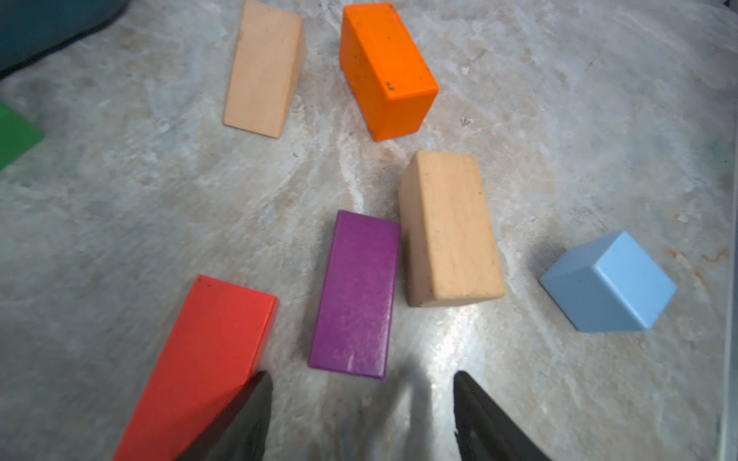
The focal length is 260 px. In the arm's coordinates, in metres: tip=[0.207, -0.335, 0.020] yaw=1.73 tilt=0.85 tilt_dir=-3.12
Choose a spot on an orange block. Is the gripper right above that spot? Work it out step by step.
Orange block: at (386, 72)
Where the gripper would land: (364, 380)
Error right in the picture ~ 0.008 m
Error up in the picture ~ 0.122 m
Picture right, in the arm's axes = (cos(yaw), sin(yaw)) = (cos(1.73), sin(1.73)) = (-0.159, 0.987)
Picture up, in the arm's axes = (-sin(yaw), cos(yaw)) = (-0.987, -0.159)
Move = error right * picture right + error up * picture up = 0.008 * (-0.159, 0.987) + 0.122 * (-0.987, -0.159) = (-0.122, -0.012) m
Goal = tip + move = (0.207, -0.335) + (-0.122, -0.012) = (0.085, -0.347) m
Distance to move = sqrt((-0.122)**2 + (-0.012)**2) = 0.123 m
Lined up (within 0.02 m)? 0.123 >= 0.02, so no
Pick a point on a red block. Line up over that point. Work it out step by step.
Red block: at (200, 359)
Where the gripper would land: (364, 380)
Error right in the picture ~ -0.054 m
Error up in the picture ~ 0.008 m
Picture right, in the arm's axes = (cos(yaw), sin(yaw)) = (cos(1.73), sin(1.73)) = (-0.159, 0.987)
Picture up, in the arm's axes = (-sin(yaw), cos(yaw)) = (-0.987, -0.159)
Move = error right * picture right + error up * picture up = -0.054 * (-0.159, 0.987) + 0.008 * (-0.987, -0.159) = (0.001, -0.055) m
Goal = tip + move = (0.207, -0.335) + (0.001, -0.055) = (0.208, -0.390) m
Distance to move = sqrt(0.001**2 + (-0.055)**2) = 0.055 m
Lined up before the move (within 0.02 m)? 0.055 >= 0.02, so no
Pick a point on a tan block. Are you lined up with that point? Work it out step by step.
Tan block: at (451, 231)
Where the gripper would land: (364, 380)
Error right in the picture ~ 0.032 m
Error up in the picture ~ 0.050 m
Picture right, in the arm's axes = (cos(yaw), sin(yaw)) = (cos(1.73), sin(1.73)) = (-0.159, 0.987)
Picture up, in the arm's axes = (-sin(yaw), cos(yaw)) = (-0.987, -0.159)
Move = error right * picture right + error up * picture up = 0.032 * (-0.159, 0.987) + 0.050 * (-0.987, -0.159) = (-0.054, 0.024) m
Goal = tip + move = (0.207, -0.335) + (-0.054, 0.024) = (0.153, -0.311) m
Distance to move = sqrt((-0.054)**2 + 0.024**2) = 0.059 m
Lined up (within 0.02 m)? 0.059 >= 0.02, so no
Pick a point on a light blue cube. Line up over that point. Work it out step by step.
Light blue cube: at (610, 283)
Where the gripper would land: (364, 380)
Error right in the picture ~ 0.100 m
Error up in the picture ~ 0.032 m
Picture right, in the arm's axes = (cos(yaw), sin(yaw)) = (cos(1.73), sin(1.73)) = (-0.159, 0.987)
Picture up, in the arm's axes = (-sin(yaw), cos(yaw)) = (-0.987, -0.159)
Move = error right * picture right + error up * picture up = 0.100 * (-0.159, 0.987) + 0.032 * (-0.987, -0.159) = (-0.047, 0.094) m
Goal = tip + move = (0.207, -0.335) + (-0.047, 0.094) = (0.160, -0.241) m
Distance to move = sqrt((-0.047)**2 + 0.094**2) = 0.105 m
Lined up before the move (within 0.02 m)? 0.105 >= 0.02, so no
